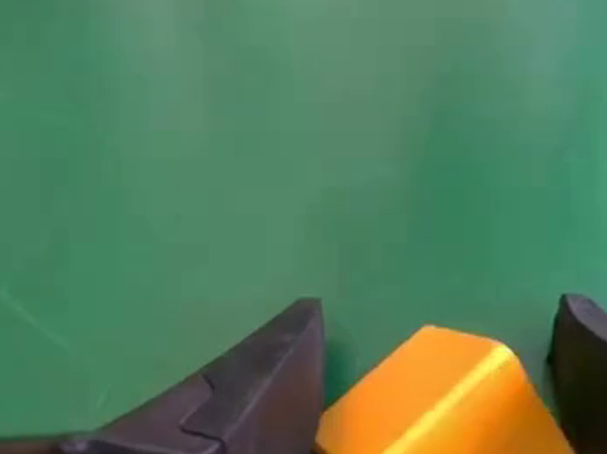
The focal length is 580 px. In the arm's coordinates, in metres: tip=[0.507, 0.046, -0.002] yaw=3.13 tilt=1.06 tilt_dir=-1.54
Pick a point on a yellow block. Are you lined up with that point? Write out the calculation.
Yellow block: pixel (451, 423)
Spot straight below the gripper: (444, 322)
Error right in the image ≈ 0.000 m
Error up in the image ≈ -0.025 m
Image right, in the arm's axes = (cos(yaw), sin(yaw)) = (cos(3.13), sin(3.13)) = (-1.000, 0.012)
Image up, in the arm's axes = (-sin(yaw), cos(yaw)) = (-0.012, -1.000)
Move = error right × image right + error up × image up = 0.000 × (-1.000, 0.012) + (-0.025) × (-0.012, -1.000) = (0.000, 0.025) m
Goal = tip + move = (0.507, 0.046) + (0.000, 0.025) = (0.507, 0.071) m
Distance to move = √(0.000² + 0.025²) = 0.025 m
Lined up (within 0.02 m)? 0.025 ≥ 0.02, so no
